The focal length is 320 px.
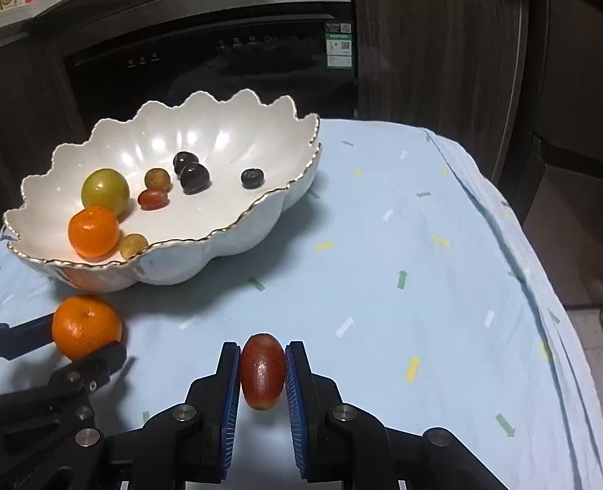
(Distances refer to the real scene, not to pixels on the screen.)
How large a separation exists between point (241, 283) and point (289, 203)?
0.202 ft

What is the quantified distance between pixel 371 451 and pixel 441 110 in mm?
604

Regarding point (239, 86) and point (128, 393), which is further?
point (239, 86)

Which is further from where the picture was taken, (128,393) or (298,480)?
(128,393)

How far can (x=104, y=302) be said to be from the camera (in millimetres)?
168

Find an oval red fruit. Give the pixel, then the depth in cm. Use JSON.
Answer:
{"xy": [262, 370], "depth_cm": 10.2}

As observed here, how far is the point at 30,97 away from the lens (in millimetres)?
420

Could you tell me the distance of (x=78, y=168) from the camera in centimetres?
27.7

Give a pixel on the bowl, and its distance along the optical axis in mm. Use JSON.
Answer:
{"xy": [236, 119], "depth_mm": 330}

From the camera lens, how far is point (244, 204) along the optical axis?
0.867ft

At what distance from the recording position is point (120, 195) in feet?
0.802

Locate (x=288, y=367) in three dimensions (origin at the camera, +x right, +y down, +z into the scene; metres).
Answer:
(-0.004, 0.042, 0.104)

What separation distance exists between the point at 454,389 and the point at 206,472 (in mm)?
139

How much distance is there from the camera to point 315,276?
0.211m

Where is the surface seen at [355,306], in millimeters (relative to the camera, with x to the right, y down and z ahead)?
(34, 37, 191)

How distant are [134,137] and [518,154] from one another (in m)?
0.664

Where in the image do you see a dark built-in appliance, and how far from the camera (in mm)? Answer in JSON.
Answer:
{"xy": [216, 57], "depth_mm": 485}

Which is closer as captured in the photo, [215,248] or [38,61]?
[215,248]

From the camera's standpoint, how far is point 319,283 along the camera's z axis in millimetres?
207

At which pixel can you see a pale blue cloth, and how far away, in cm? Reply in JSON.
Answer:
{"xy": [438, 270], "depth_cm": 20.7}

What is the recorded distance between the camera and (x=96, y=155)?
294 mm
